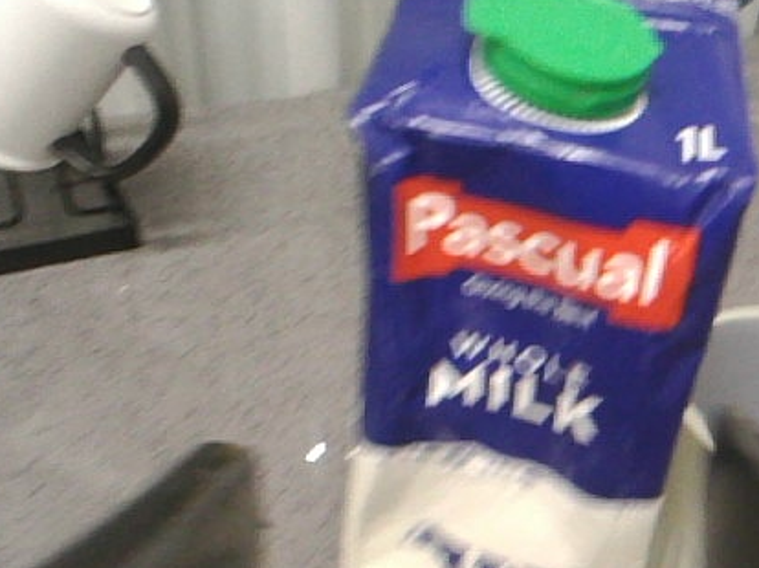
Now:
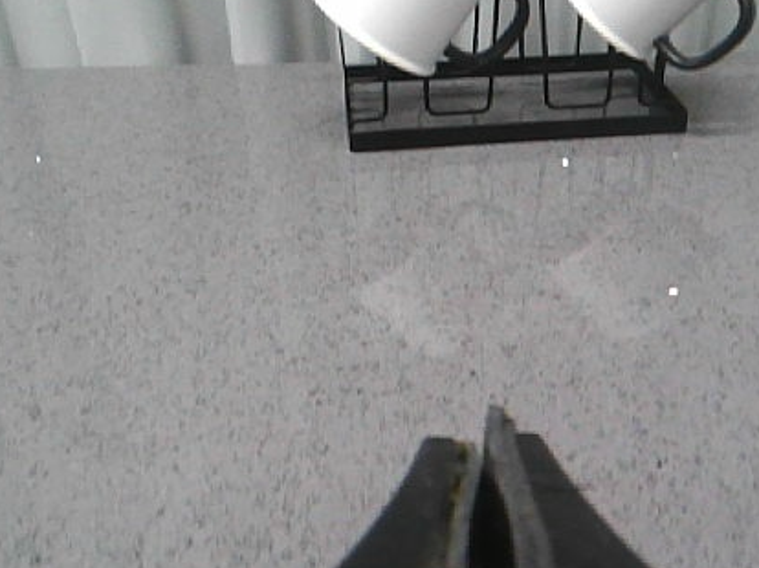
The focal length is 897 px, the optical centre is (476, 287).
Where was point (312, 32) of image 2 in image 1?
out of view
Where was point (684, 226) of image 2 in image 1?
[112, 427]
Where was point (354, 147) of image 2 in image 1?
out of view
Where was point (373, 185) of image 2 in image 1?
out of view
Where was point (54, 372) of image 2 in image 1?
out of view
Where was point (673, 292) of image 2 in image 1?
out of view
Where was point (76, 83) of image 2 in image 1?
out of view
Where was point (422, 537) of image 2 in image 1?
on the gripper
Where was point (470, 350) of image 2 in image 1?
out of view
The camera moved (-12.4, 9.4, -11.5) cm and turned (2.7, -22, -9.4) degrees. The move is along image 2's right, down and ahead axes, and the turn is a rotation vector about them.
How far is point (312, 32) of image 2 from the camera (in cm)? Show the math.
Match in image 1: out of view, so can't triangulate
Depth by eye ~ 72.8 cm
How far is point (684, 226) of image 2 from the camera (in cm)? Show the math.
Match in image 1: (112, 427)
Lens distortion: small
Corrected for the turn = (112, 427) rotated by (-2.7, 22, 9.4) degrees = (452, 428)
Parallax in x = 452 - 684 = -232 px
Pixels from centre = 452 - 476 = -24 px
Depth = (focal length * move right - pixels from centre * move ahead) / parallax = (897 * (-12.4) - (-24) * (-11.5)) / (-232) = (-11122.8 - 276) / (-232) = -11398.8 / (-232) = 49.1 cm
